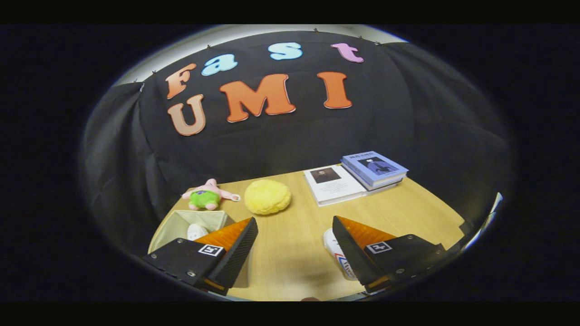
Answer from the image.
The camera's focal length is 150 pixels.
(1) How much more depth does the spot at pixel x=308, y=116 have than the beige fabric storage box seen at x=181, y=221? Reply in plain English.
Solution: The additional distance from the camera to the spot at pixel x=308, y=116, beyond the beige fabric storage box seen at x=181, y=221, is 429 mm.
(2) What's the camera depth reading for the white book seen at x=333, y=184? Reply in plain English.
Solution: The distance from the camera to the white book seen at x=333, y=184 is 582 mm.
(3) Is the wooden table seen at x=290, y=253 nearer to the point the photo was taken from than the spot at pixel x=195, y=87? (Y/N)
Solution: Y.
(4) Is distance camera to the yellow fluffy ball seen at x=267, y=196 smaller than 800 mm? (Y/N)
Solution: Y.
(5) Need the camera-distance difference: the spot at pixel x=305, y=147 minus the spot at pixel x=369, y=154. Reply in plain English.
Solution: How much farther the spot at pixel x=305, y=147 is than the spot at pixel x=369, y=154 from the camera: 129 mm.
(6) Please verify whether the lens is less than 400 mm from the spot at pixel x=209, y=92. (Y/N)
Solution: N.
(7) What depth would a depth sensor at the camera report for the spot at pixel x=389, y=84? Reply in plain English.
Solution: From the viewpoint of this photo, the spot at pixel x=389, y=84 is 654 mm away.
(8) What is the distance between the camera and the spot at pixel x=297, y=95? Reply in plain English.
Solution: The range from the camera to the spot at pixel x=297, y=95 is 675 mm.
